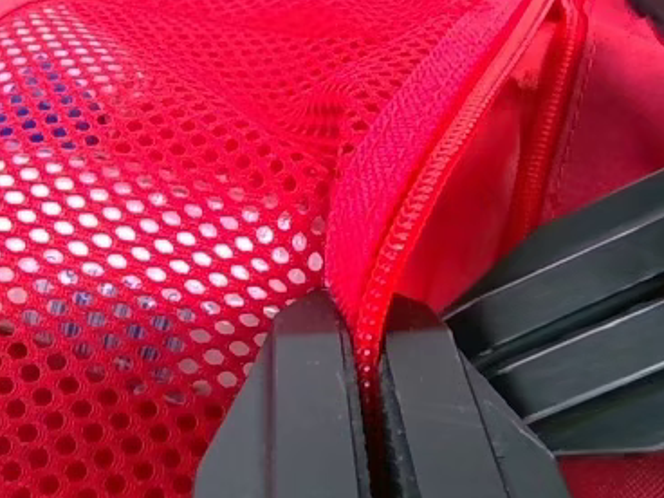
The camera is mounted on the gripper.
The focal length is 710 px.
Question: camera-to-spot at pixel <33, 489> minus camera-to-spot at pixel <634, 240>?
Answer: About -0.020 m

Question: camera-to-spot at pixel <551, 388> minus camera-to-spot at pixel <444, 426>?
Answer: About 0.033 m

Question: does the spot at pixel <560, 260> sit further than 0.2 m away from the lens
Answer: No

